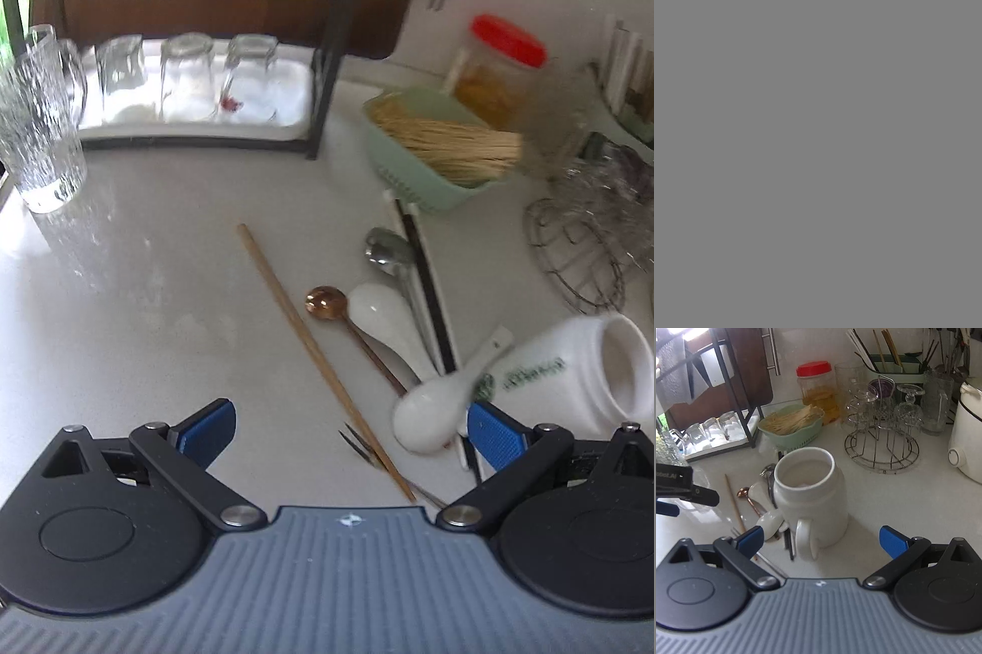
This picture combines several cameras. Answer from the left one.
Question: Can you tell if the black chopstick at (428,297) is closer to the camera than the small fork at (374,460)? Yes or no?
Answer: no

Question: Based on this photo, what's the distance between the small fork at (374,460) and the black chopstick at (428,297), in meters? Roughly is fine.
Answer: It's about 0.14m.

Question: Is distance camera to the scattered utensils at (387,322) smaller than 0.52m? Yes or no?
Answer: yes

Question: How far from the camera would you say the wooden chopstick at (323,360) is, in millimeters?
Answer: It's 281mm away.

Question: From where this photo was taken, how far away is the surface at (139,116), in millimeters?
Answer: That's 309mm.

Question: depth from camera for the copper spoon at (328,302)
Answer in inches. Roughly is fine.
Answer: Close to 12in.

